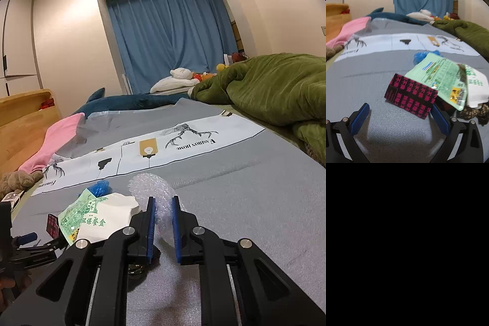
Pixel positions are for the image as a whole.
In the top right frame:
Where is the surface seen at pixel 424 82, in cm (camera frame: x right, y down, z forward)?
(2.6, 0.2, 11.9)

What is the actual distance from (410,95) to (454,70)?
0.097 meters

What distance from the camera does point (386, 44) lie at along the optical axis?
11.97 inches

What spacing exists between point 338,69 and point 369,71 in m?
0.141

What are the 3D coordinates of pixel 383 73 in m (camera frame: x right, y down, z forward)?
(-0.057, -0.018, 0.176)

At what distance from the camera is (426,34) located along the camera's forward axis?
0.498 metres

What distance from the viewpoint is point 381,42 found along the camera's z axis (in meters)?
0.318

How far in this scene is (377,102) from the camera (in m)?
0.126

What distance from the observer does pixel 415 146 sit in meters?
0.080

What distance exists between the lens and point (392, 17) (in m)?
0.709

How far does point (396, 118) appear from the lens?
4.34 inches

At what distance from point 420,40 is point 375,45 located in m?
0.219

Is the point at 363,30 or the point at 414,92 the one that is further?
the point at 363,30

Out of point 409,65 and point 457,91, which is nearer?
point 457,91

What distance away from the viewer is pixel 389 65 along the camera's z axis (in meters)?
0.199

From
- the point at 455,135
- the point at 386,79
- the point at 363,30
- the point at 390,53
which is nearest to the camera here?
the point at 455,135

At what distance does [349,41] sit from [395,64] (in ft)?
1.153
